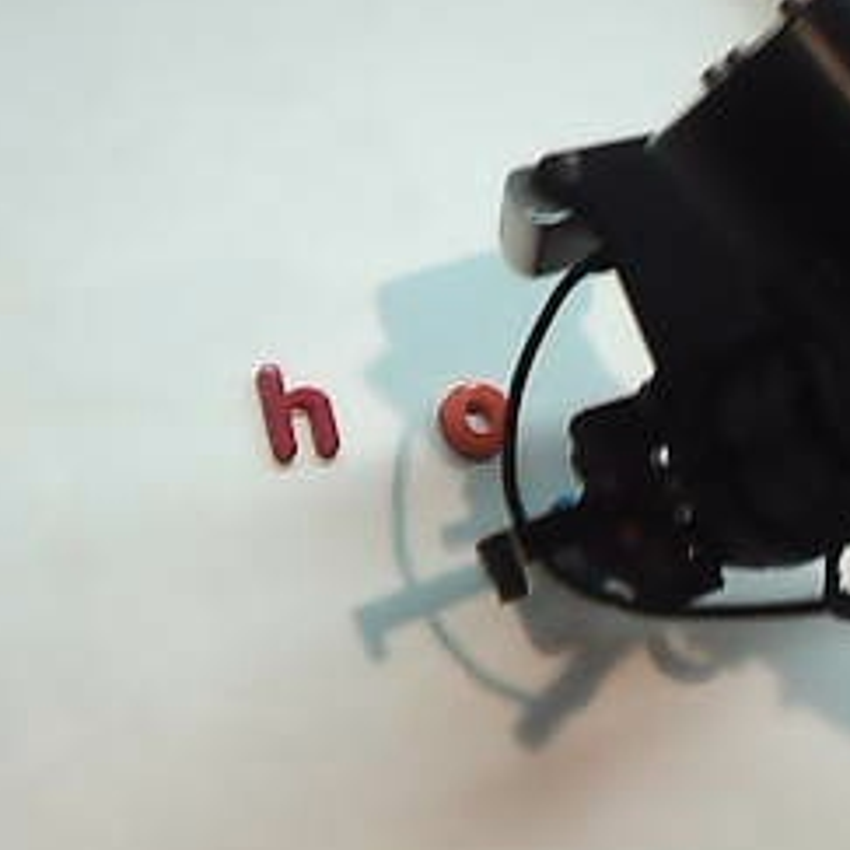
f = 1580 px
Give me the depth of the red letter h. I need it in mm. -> The red letter h is at a depth of 488 millimeters.
